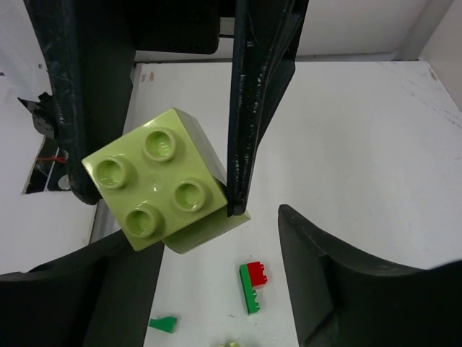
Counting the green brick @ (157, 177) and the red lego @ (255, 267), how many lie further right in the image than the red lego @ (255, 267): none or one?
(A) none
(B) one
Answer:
(A) none
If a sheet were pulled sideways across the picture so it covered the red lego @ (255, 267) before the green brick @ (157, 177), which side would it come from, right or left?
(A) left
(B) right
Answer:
(B) right
